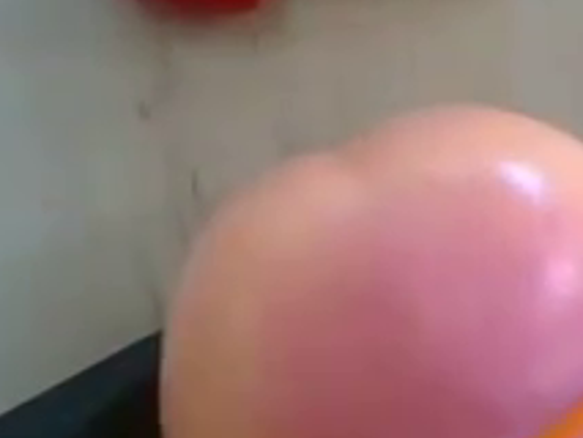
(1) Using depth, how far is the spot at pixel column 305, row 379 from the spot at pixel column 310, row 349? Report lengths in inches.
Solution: 0.1 inches.
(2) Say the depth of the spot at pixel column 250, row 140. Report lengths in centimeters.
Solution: 11.7 centimeters.
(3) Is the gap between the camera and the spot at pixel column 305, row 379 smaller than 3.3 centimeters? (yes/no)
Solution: No.
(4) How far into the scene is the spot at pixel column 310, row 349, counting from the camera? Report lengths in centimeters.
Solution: 7.9 centimeters.
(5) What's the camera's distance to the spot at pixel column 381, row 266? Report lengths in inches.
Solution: 3.1 inches.
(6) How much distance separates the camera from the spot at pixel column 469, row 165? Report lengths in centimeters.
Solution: 8.1 centimeters.
